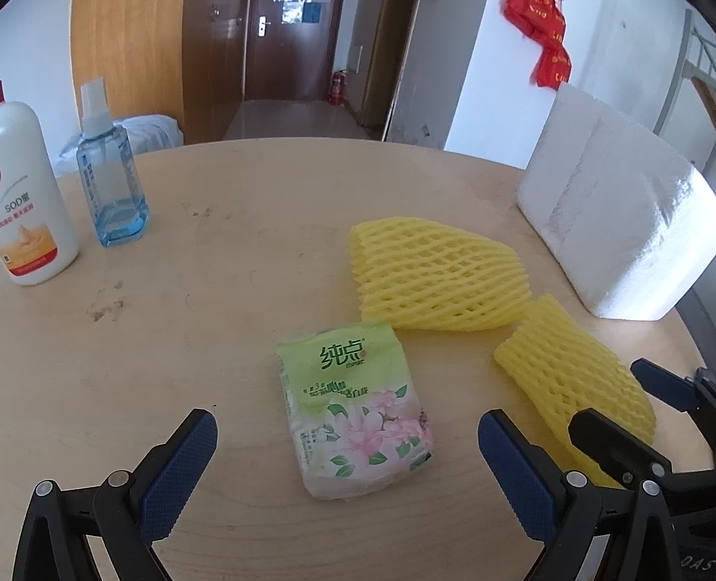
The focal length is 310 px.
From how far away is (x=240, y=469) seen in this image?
10.6cm

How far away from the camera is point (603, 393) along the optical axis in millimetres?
118

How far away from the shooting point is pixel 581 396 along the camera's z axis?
11.8 centimetres

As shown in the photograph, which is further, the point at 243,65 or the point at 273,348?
the point at 243,65

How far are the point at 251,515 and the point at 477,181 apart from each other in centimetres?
38.3

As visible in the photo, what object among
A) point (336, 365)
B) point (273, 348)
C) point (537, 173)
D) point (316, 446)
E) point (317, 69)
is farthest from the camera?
point (317, 69)

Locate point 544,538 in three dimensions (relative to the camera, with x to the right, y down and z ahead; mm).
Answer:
(48, 60, 49)

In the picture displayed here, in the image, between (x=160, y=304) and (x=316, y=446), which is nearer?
(x=316, y=446)

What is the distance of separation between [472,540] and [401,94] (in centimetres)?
225.9

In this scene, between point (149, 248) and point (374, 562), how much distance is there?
0.753 ft

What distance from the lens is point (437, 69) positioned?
1351mm

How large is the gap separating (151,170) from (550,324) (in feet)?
1.234

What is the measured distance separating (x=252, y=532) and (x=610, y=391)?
0.184 m

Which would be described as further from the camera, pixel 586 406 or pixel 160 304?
pixel 160 304

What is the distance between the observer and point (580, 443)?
94 millimetres

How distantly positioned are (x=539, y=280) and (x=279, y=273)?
0.669 feet

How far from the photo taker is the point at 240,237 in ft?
0.670

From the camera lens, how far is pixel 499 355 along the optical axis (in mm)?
155

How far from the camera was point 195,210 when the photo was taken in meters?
0.222

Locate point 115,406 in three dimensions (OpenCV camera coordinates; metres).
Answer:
(-0.117, 0.053, 0.109)

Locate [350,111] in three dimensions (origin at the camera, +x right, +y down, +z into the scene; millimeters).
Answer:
(-64, -1924, 2943)

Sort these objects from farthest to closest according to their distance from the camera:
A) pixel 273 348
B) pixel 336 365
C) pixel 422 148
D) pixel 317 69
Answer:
pixel 317 69, pixel 422 148, pixel 273 348, pixel 336 365

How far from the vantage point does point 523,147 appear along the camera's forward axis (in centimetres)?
146.2
